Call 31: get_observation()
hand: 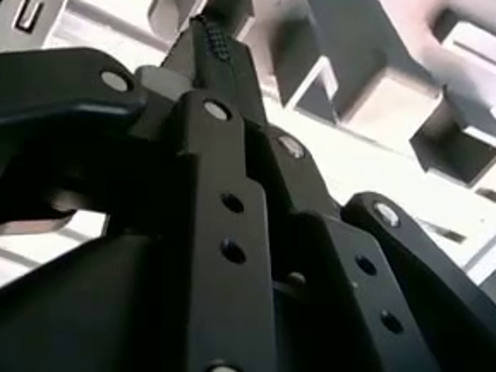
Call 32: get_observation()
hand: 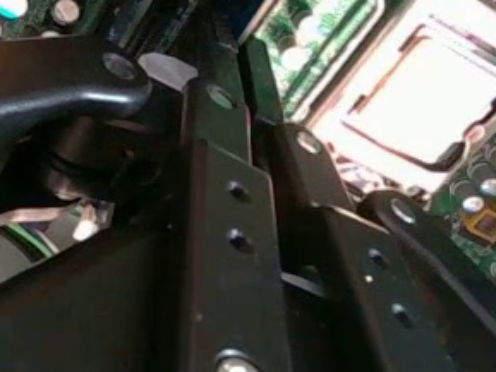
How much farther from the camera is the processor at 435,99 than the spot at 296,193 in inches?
2.7

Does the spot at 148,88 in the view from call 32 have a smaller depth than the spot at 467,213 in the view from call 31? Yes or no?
Yes

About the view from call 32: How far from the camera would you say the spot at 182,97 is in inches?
4.8

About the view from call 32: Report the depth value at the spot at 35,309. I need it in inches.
2.9

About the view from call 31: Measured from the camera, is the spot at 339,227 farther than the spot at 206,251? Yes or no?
Yes

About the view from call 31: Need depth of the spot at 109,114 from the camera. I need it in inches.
4.3

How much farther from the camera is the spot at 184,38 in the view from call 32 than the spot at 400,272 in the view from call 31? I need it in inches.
1.7

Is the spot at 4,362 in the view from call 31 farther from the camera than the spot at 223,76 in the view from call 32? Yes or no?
No

